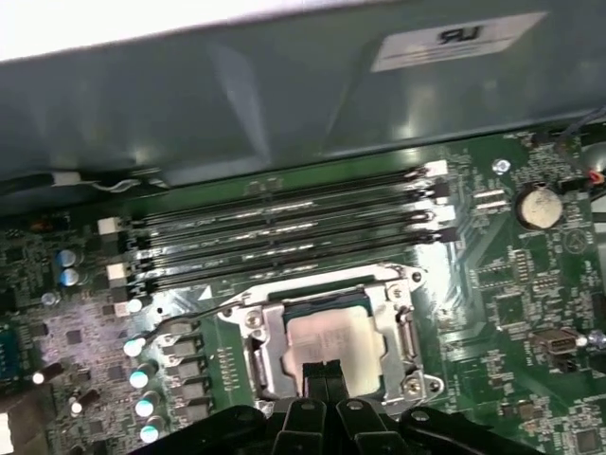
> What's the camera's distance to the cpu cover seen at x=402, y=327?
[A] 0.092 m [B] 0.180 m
B
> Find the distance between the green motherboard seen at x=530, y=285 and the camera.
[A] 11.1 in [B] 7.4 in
B
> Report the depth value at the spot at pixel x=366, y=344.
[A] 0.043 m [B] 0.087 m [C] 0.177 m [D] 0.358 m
C
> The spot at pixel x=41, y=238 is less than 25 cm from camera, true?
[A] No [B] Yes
B
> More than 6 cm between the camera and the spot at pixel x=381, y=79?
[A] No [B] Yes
B
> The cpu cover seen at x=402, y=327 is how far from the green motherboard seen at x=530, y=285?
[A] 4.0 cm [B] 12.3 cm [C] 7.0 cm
C
